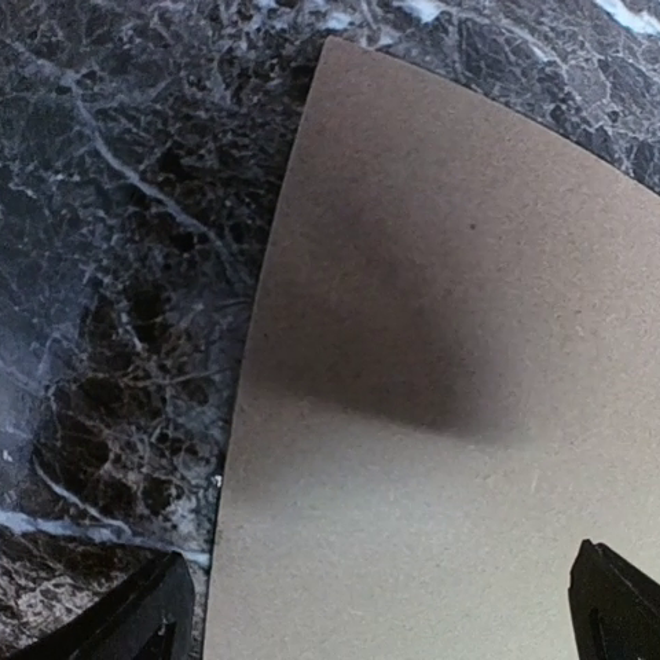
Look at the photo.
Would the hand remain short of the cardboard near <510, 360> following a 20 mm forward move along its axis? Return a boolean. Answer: true
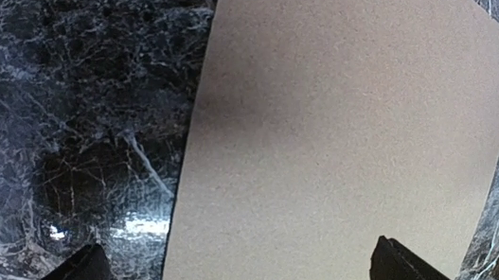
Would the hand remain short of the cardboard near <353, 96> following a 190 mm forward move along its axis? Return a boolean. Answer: false
